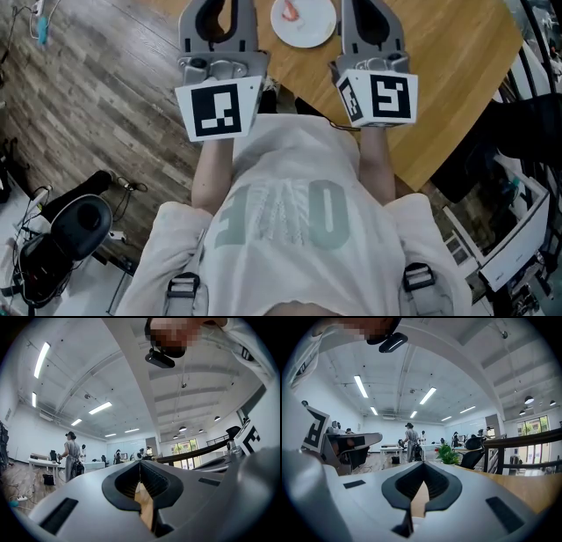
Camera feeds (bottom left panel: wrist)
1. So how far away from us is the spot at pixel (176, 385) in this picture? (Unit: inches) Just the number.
102.4
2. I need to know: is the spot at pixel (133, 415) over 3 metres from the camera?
Yes.
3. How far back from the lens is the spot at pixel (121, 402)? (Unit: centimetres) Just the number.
328.5
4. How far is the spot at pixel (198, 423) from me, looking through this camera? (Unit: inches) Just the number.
232.7
